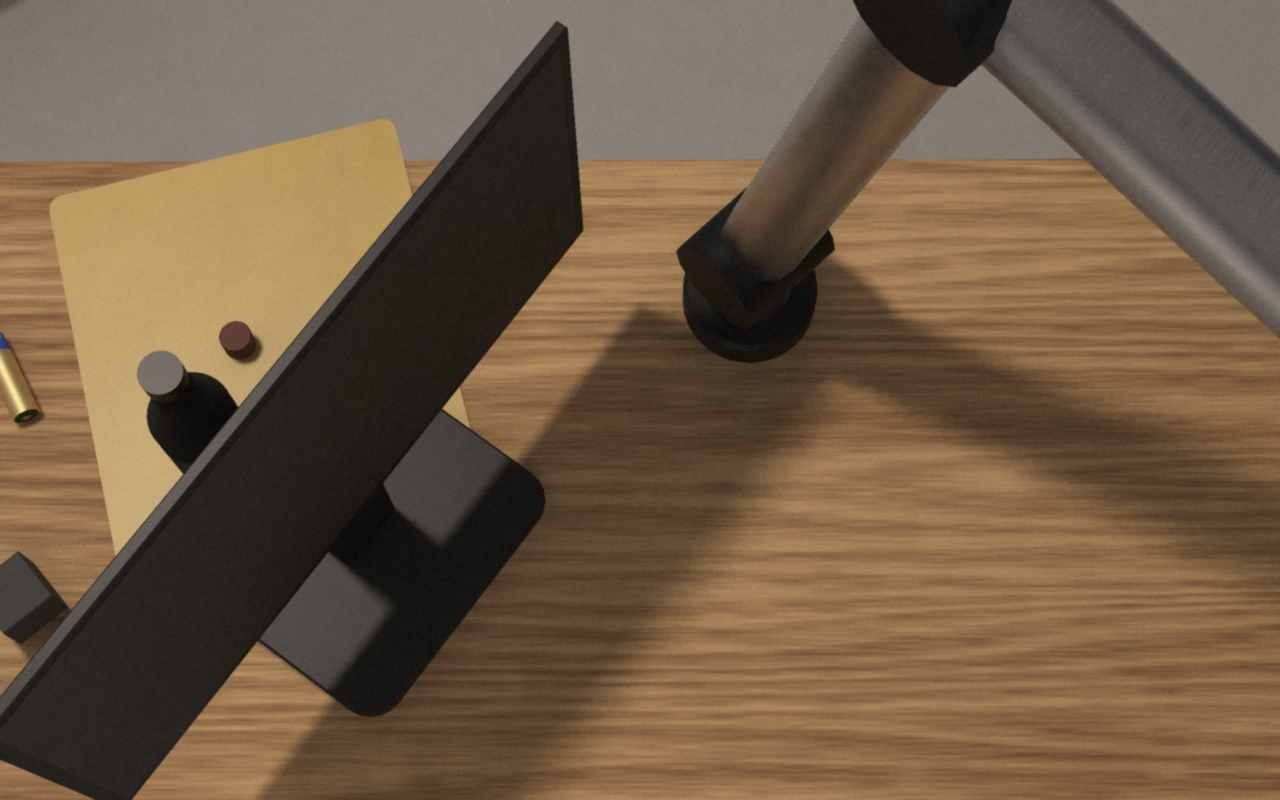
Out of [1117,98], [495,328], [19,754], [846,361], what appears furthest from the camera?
[846,361]

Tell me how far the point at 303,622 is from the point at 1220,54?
1.587m

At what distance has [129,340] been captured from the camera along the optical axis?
1.595 m

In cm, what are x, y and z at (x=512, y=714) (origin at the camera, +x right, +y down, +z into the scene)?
(-9.3, 22.9, 151.3)

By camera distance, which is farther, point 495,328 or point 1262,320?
point 495,328

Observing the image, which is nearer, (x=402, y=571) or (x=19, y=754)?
(x=19, y=754)

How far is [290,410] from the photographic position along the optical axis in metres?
1.174

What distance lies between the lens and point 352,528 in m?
1.477

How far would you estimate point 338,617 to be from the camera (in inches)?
59.92

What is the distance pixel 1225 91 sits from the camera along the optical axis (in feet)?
8.537

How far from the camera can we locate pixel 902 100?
1055mm

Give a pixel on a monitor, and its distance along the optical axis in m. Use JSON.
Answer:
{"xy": [330, 477], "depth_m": 1.319}

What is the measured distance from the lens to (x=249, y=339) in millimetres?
1573

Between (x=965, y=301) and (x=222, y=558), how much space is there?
0.648m

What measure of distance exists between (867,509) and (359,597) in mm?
384

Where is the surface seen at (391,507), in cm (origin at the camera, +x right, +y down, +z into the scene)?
(-18.4, 8.0, 153.4)

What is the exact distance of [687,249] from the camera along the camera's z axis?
1474 mm

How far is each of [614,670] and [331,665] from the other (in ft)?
0.678
